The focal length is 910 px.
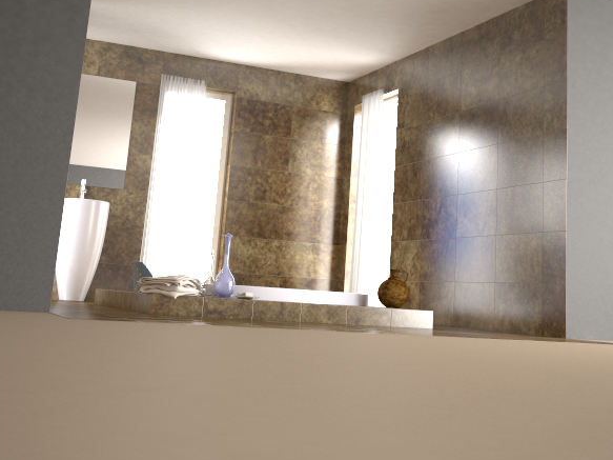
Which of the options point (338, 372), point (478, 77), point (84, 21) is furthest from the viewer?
point (478, 77)

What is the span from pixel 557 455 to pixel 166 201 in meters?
8.15

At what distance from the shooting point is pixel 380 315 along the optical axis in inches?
251

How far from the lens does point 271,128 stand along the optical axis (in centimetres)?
956

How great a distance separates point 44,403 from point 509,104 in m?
6.13

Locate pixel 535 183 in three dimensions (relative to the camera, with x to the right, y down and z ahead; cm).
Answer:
(168, -34, 662)

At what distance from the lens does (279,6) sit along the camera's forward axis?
7.41 meters

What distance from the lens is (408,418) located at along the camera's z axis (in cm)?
138

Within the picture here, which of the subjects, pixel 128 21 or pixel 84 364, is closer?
pixel 84 364

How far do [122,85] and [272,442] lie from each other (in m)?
8.26

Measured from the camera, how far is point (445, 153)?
7860 millimetres

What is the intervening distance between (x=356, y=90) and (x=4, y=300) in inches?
219

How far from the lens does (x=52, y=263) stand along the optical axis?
4.98 metres

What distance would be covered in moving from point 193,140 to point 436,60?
265 centimetres

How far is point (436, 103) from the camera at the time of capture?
806 centimetres

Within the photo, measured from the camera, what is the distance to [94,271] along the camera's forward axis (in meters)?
8.53

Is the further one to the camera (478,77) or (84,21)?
(478,77)

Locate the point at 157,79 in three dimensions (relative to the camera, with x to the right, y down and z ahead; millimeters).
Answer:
(-1507, -1516, 9112)

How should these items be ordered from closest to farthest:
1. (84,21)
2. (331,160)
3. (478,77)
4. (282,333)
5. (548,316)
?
(282,333), (84,21), (548,316), (478,77), (331,160)

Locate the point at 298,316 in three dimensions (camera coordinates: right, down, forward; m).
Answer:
(-0.05, 0.55, 6.16)

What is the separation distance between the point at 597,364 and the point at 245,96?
6758 mm

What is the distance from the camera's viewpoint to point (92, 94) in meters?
8.86
